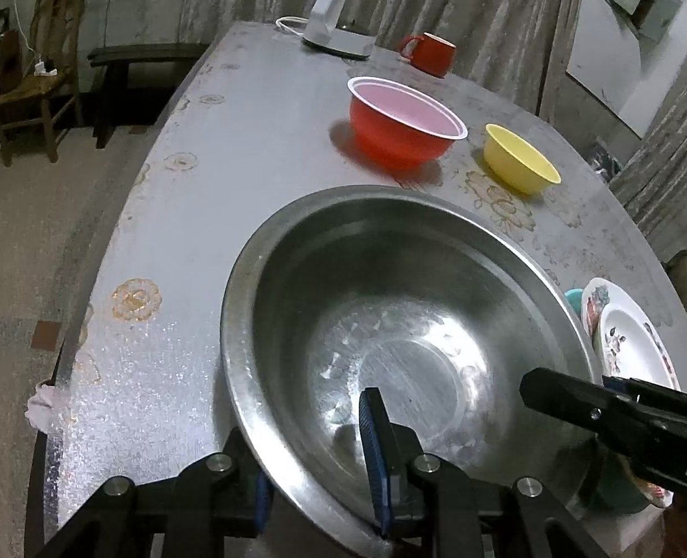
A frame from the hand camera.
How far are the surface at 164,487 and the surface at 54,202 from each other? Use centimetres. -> 164.8 centimetres
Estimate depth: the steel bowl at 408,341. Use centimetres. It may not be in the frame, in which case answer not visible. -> 17.2 centimetres
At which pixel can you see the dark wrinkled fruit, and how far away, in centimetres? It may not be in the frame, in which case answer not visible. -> not visible
